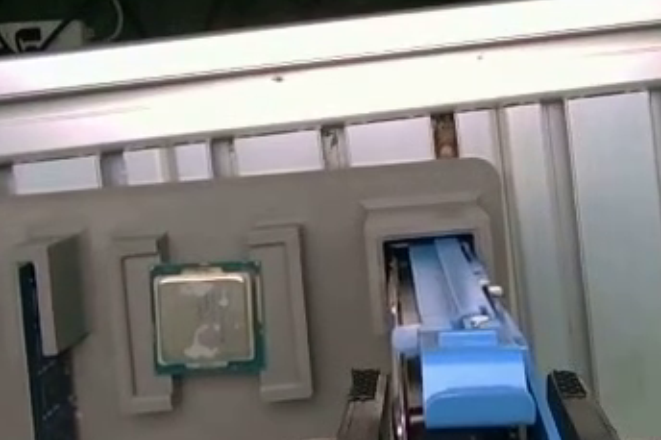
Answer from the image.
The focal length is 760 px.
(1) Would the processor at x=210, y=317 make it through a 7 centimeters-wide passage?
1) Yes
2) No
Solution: 1
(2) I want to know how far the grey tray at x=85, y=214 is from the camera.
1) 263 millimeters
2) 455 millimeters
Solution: 1
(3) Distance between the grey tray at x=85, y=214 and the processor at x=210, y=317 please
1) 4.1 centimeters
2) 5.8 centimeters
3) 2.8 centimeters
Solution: 2
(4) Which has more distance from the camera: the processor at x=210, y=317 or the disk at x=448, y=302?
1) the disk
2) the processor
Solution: 2
